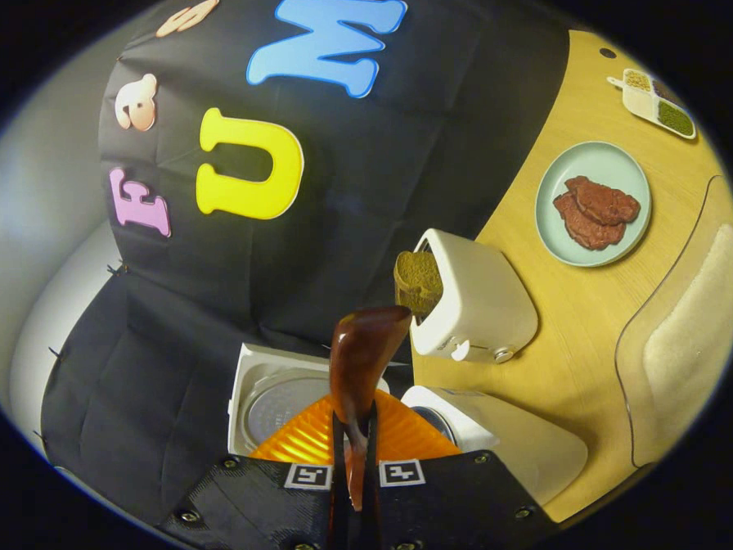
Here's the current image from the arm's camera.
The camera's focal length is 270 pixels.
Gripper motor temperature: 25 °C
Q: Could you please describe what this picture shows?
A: A gripper holds a glossy brown object above a table with a white toaster holding a slice of bread-like food, a pale green plate of meat and other kitchen items, beside a black cloth decorated with colourful letters.
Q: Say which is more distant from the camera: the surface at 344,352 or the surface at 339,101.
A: the surface at 339,101
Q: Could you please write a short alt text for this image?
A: Wrist-camera view of a gripper holding a brown object near a toaster and a plate of meat.
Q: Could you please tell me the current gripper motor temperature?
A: It is 25 °C.
